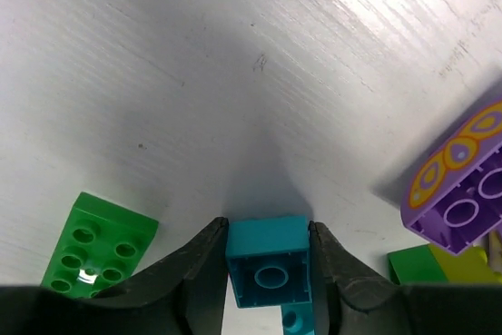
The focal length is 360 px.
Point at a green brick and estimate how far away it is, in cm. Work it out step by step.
Pixel: (105, 239)
Endpoints: (59, 237), (134, 267)
Apparent size = √((134 − 59)² + (267 − 237)²) = 81 px
True size ≈ 3.0 cm
Distance from the camera = focal length × true size ÷ apparent size = 360 × 3.0 ÷ 81 = 13.3 cm
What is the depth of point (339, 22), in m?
0.11
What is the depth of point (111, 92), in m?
0.12
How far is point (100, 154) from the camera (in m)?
0.13
